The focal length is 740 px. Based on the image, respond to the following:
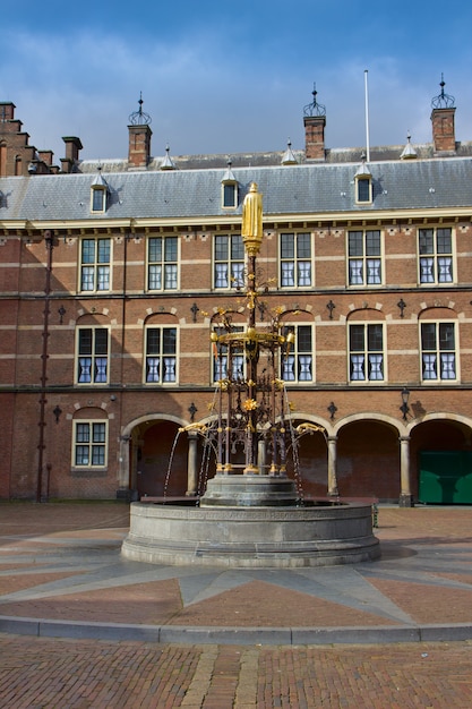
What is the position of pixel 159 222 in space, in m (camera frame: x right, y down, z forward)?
(-3.45, -5.90, 33.31)

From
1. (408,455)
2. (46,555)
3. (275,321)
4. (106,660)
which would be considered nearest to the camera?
(106,660)

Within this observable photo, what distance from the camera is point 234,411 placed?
19234mm

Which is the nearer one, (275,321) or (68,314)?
(275,321)

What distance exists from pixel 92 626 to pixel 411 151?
35.8 metres

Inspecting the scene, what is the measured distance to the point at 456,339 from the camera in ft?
103

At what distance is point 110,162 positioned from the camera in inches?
1917

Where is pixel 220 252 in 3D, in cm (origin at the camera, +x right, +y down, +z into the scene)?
(-71, -460, 3338)

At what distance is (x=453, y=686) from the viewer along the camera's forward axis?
670cm

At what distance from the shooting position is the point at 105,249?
112 ft

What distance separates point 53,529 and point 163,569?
873cm

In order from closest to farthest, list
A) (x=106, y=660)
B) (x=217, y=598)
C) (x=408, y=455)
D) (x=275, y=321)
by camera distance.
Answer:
1. (x=106, y=660)
2. (x=217, y=598)
3. (x=275, y=321)
4. (x=408, y=455)

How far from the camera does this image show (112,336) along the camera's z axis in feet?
109

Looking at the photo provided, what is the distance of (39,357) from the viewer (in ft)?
110

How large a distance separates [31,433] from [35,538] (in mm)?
16000

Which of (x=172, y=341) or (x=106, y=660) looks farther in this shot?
(x=172, y=341)

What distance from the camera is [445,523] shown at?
912 inches

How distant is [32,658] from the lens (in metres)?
7.55

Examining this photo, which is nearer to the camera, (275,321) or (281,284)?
(275,321)

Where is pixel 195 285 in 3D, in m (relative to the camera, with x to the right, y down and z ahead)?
(-1.82, -3.06, 33.25)

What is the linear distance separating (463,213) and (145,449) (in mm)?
17777

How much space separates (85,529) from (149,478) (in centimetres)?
1439

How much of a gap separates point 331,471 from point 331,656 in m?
23.9
